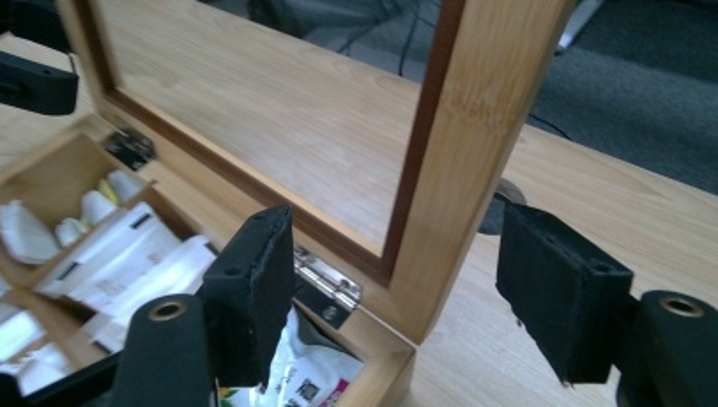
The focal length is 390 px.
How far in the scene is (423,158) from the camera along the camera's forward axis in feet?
0.341

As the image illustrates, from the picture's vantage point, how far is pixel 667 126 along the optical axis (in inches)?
45.73

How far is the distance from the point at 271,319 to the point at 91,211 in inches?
7.99

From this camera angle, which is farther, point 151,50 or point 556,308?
point 151,50

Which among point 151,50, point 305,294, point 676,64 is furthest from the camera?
point 676,64

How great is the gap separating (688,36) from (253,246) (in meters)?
1.925

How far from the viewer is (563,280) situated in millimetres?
73

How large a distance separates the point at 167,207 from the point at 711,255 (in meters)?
0.312

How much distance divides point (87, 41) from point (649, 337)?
9.82 inches

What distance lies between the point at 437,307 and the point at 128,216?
0.499 feet

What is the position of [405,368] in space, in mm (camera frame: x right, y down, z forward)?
(17, 61, 141)

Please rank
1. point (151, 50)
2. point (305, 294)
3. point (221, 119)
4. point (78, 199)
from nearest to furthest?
point (305, 294), point (78, 199), point (221, 119), point (151, 50)

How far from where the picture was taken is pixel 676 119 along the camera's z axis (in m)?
1.174

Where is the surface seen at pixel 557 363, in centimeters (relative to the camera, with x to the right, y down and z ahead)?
(3.9, 3.1, 7.4)

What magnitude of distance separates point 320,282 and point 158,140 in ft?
0.378

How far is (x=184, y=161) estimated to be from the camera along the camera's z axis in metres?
0.189

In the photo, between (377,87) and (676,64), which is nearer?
(377,87)

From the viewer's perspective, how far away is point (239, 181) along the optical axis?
6.88 inches

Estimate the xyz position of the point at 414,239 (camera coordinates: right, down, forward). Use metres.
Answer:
(0.017, 0.011, 0.119)

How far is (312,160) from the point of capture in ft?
0.968

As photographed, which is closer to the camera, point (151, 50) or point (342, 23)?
point (151, 50)

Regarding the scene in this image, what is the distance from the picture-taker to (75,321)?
16.9cm

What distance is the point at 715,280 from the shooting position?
217 millimetres
